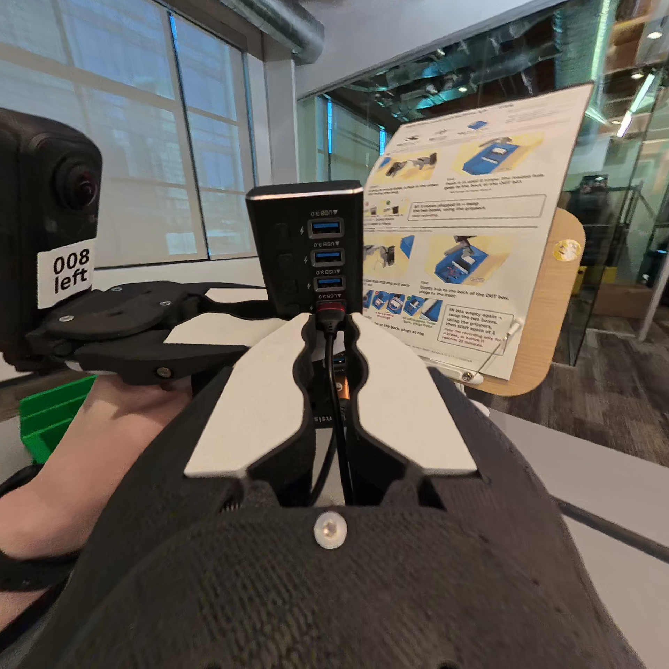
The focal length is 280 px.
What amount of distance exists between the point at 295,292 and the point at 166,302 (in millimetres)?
77

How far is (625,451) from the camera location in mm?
1399

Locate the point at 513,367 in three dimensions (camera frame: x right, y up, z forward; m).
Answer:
(0.220, -0.040, 0.344)

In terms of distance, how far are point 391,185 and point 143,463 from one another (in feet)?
1.665

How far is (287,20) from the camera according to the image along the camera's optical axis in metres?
2.368

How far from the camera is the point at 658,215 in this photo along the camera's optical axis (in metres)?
3.691

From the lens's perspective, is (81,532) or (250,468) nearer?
(250,468)

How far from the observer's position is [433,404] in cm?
8.1

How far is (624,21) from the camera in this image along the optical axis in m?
2.652

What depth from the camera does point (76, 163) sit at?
12.1 centimetres

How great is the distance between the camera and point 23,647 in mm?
228

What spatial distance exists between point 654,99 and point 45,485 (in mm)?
5451

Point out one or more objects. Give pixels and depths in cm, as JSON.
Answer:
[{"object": "green bin", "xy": [47, 423], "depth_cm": 40.3}, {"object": "hub", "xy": [307, 246], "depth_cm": 12.9}, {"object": "red collar", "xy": [331, 307], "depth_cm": 14.4}]

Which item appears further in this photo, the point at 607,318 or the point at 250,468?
the point at 607,318

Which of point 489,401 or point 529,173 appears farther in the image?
point 489,401

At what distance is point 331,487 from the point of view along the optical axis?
36.6 centimetres

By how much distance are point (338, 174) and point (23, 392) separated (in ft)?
14.468

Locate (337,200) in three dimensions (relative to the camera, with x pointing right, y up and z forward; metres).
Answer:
(0.001, 0.057, 0.119)
